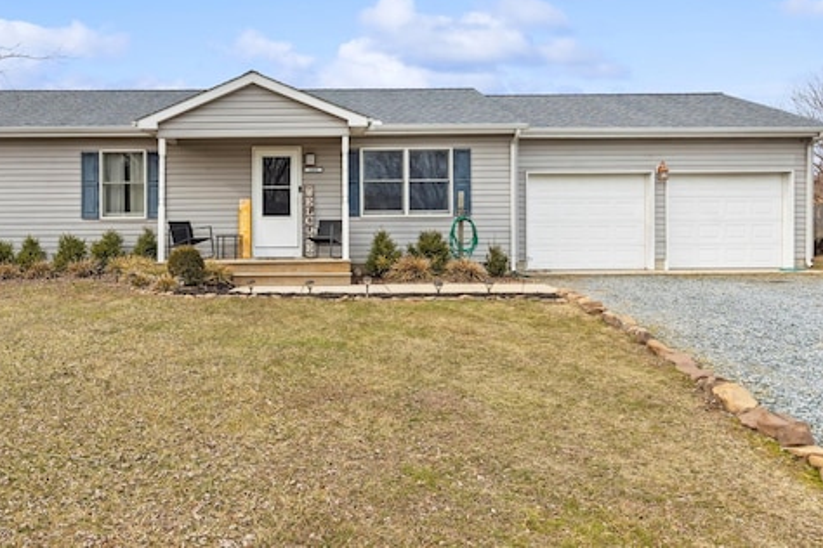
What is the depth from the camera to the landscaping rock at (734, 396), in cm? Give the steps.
Edges: (717, 381), (746, 412)
Actual size across the line of sight ≈ 32.0 cm
Size in the image = √((746 − 717)² + (412 − 381)²) = 42 px
Focal length ≈ 650 px
Distance = focal length × actual size ÷ size in the image = 650 × 32.0 ÷ 42 = 495.2 cm
